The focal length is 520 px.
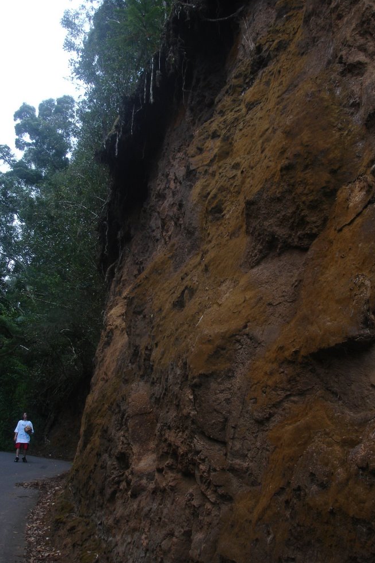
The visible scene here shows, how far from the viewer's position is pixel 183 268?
21.6 feet

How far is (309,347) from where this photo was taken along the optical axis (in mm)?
3608

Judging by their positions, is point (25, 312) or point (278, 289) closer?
point (278, 289)

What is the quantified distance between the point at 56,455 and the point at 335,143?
19947mm

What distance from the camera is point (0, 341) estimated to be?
24.2 m

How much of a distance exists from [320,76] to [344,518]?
3.69m

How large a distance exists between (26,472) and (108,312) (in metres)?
7.00

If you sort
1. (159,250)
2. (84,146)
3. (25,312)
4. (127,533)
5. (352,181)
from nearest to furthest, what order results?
(352,181)
(127,533)
(159,250)
(84,146)
(25,312)

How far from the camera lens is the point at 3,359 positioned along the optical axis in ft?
80.7

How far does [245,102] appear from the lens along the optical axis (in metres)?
6.55

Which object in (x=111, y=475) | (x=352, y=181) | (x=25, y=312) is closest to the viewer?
(x=352, y=181)

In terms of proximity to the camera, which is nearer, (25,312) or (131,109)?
(131,109)

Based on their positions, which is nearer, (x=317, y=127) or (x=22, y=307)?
(x=317, y=127)

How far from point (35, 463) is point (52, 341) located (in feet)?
15.5

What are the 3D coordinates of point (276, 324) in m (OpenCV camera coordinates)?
(0.72, 0.35, 4.17)

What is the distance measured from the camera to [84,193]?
18.0 metres

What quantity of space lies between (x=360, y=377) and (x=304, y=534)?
993 mm

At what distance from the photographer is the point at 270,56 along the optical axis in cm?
632

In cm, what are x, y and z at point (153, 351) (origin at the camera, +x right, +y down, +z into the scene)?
(-42, 86, 639)

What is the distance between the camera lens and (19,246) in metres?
26.5

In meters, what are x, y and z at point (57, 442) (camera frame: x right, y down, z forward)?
(-5.61, 6.95, 22.24)

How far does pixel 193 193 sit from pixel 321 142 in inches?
112

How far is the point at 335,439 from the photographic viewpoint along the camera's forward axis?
10.3ft
